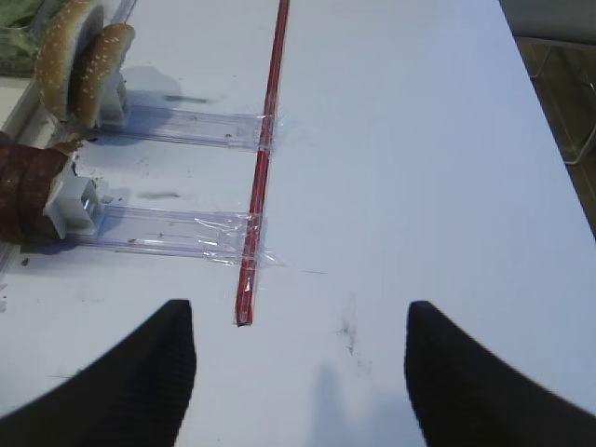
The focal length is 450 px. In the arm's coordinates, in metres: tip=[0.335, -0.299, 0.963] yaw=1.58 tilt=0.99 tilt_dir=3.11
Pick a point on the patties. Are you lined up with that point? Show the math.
Patties: at (24, 192)
Going straight down, the gripper lands at: (279, 440)
Gap right in the picture ≈ -0.157 m
Gap up in the picture ≈ 0.124 m
Picture right, in the arm's axes = (cos(yaw), sin(yaw)) = (cos(1.58), sin(1.58)) = (-0.009, 1.000)
Picture up, in the arm's axes = (-sin(yaw), cos(yaw)) = (-1.000, -0.009)
Move = gap right * picture right + gap up * picture up = -0.157 * (-0.009, 1.000) + 0.124 * (-1.000, -0.009) = (-0.123, -0.158) m
New position = tip + move = (0.335, -0.299) + (-0.123, -0.158) = (0.212, -0.457) m
Length of the move = sqrt((-0.123)^2 + (-0.158)^2) = 0.200 m
Lined up (within 0.02 m)? 0.200 >= 0.02, so no
